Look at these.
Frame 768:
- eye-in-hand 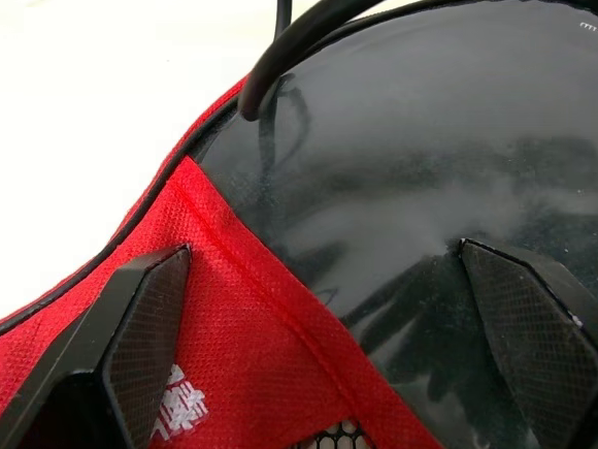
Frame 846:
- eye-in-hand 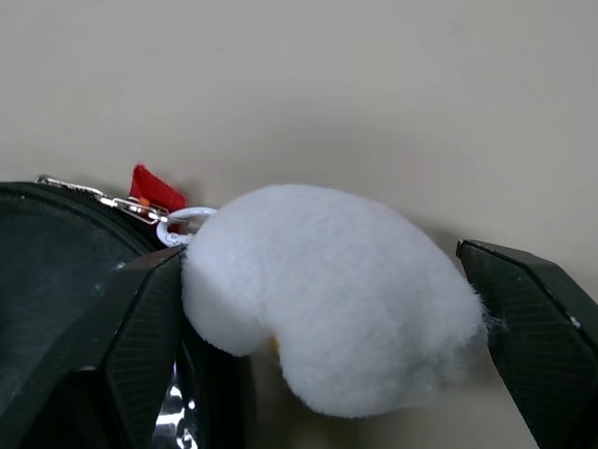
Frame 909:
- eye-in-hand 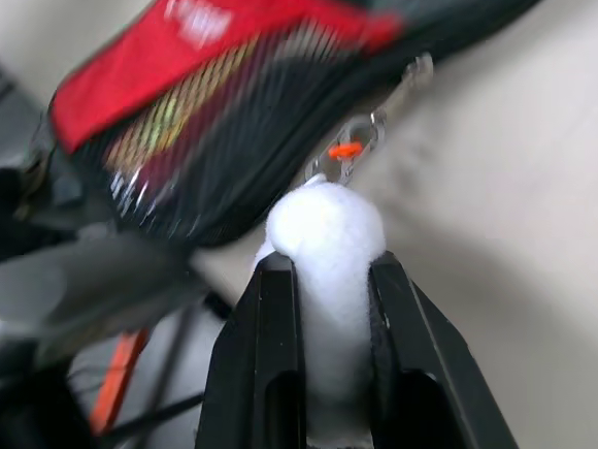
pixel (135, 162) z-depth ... 166 mm
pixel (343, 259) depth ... 77 mm
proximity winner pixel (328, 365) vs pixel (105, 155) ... pixel (328, 365)
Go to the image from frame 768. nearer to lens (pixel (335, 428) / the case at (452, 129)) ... pixel (335, 428)
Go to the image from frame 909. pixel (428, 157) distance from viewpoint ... 153 mm
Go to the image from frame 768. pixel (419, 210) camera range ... 110 mm
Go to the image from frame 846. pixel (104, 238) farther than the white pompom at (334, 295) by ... 34 mm
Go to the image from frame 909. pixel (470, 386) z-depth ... 62 mm
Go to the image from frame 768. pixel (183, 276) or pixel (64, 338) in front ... pixel (64, 338)
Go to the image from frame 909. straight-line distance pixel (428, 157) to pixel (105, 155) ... 134 mm
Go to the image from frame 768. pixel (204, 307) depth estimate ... 97 mm
